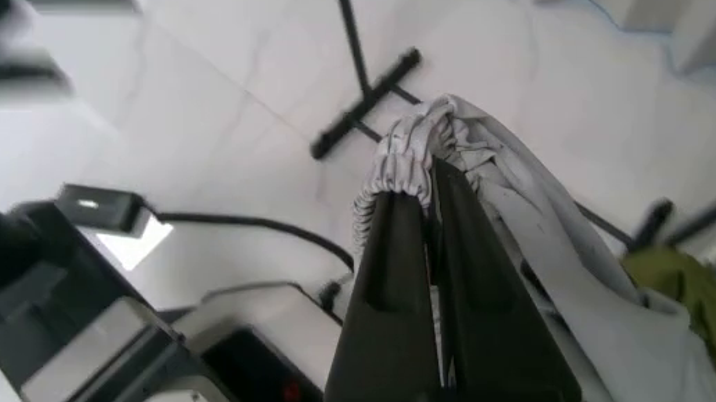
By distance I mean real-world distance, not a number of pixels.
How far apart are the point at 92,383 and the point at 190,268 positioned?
1.889 ft

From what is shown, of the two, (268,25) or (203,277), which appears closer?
(203,277)

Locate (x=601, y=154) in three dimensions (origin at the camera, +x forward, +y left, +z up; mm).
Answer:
(1021, -578, 111)

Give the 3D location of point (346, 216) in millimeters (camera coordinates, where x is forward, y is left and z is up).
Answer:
(1064, 25, -36)

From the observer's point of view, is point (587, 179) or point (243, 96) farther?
point (243, 96)

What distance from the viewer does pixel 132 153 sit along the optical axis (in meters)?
1.23

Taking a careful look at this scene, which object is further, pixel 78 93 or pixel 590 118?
pixel 78 93

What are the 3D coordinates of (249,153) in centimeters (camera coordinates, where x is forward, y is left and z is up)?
(117.9, 28.0, 12.6)

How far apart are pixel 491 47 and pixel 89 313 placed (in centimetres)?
108.9

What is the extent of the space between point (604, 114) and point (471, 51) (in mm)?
381

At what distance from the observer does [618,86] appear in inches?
42.69

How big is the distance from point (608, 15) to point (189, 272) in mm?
1271

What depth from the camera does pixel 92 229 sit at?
1.13 meters

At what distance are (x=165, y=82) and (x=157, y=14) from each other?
290mm

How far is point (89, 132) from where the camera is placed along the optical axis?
1.27 metres

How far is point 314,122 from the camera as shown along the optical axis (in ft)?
3.89

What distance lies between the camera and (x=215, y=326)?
0.72 meters

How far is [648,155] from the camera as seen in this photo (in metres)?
1.00

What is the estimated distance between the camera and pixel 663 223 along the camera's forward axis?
910mm

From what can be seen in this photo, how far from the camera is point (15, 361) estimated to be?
1.715ft

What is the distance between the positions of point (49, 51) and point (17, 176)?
44.2 cm
